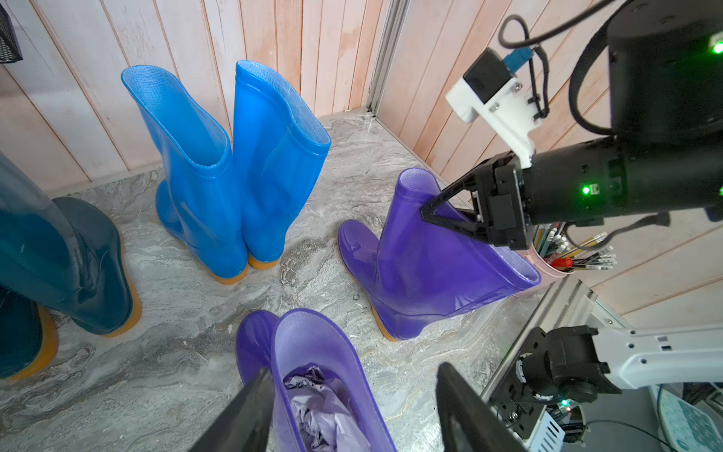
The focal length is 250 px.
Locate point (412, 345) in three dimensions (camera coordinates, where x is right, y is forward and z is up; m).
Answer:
(0.102, 0.450, -0.191)

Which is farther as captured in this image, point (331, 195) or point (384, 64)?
point (384, 64)

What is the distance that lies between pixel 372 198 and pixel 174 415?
50.3cm

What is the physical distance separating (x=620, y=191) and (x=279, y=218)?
346 millimetres

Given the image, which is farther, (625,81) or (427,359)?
(427,359)

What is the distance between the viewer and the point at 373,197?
62.3 centimetres

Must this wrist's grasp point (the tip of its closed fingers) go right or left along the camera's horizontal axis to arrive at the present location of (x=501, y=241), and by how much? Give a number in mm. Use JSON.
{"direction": "right", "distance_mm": 125}

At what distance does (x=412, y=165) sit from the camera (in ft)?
2.396

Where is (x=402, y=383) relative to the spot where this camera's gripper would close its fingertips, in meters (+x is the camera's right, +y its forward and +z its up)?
(0.078, 0.318, -0.182)

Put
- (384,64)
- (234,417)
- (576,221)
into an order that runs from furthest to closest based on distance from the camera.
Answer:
(384,64), (576,221), (234,417)

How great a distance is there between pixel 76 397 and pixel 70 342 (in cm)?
7.2

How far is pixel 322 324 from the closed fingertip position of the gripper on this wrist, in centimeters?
8.6

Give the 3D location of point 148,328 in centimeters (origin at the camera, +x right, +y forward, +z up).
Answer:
(-30.6, 37.4, -13.5)

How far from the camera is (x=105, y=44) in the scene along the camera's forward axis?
1.278 feet

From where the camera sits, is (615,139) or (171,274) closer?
(615,139)

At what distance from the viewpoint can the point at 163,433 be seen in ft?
1.042

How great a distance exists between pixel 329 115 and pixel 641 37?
2.344ft

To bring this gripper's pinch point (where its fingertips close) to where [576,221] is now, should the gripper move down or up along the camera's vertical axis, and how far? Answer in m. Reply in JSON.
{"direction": "up", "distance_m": 0.058}

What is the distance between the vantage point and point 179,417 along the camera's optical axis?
1.080ft

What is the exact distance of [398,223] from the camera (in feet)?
1.043

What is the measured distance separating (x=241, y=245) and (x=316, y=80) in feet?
1.637

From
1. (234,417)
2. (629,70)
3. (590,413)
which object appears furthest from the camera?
(590,413)

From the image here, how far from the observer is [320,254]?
505 millimetres

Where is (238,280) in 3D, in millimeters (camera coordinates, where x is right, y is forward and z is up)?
(-201, 437, -80)

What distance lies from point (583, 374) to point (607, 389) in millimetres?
30

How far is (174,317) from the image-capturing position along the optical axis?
0.389m

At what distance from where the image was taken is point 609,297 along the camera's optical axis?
60.0 centimetres
